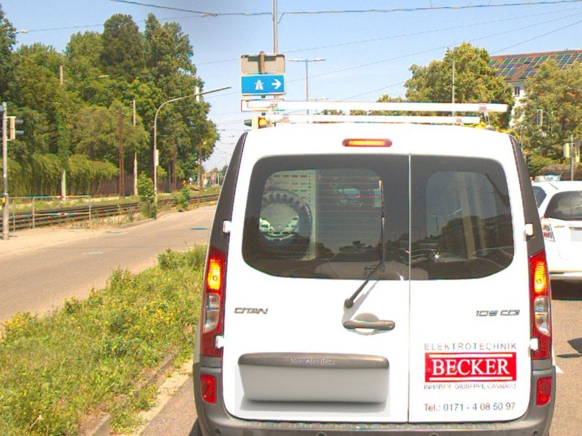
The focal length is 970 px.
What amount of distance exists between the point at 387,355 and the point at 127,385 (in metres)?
2.76

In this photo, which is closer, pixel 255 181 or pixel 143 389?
pixel 255 181

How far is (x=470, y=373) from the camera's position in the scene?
435cm

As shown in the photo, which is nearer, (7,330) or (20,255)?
(7,330)

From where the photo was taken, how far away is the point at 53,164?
254 feet

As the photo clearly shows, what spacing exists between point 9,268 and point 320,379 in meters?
15.2

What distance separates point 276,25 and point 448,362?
24.9 meters

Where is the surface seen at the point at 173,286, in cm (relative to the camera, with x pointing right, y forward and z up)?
(-132, 1115, -73)

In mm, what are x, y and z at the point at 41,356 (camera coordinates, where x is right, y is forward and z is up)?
(-1860, 7526, -987)

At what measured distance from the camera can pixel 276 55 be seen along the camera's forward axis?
28471 millimetres

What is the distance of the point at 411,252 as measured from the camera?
4319 mm

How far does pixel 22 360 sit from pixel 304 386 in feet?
11.6

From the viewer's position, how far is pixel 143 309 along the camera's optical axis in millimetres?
10314

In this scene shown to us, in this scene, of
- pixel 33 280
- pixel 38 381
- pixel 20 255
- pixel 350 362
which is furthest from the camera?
pixel 20 255

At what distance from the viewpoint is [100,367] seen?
6.83 meters

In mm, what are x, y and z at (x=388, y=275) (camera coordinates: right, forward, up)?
(445, 4445, -252)

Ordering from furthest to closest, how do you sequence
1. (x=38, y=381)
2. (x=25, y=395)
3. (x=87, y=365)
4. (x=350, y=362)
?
(x=87, y=365) > (x=38, y=381) > (x=25, y=395) > (x=350, y=362)

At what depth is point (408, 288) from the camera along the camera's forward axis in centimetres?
438

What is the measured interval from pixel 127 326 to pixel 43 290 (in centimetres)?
630

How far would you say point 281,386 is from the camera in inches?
171

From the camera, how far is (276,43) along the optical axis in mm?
28451

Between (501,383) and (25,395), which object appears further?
(25,395)

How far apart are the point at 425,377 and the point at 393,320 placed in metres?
0.28
